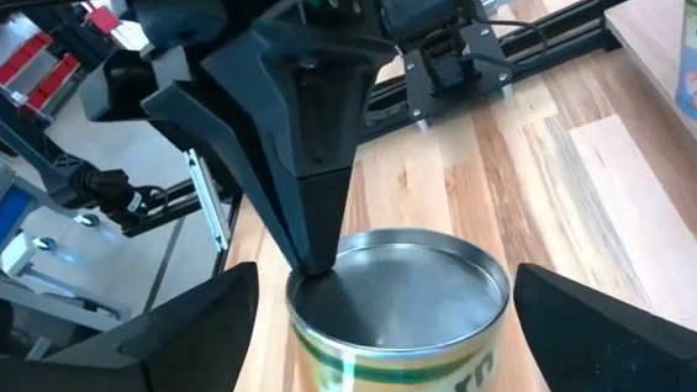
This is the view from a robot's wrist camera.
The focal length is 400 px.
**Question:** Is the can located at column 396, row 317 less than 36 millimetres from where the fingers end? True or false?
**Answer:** True.

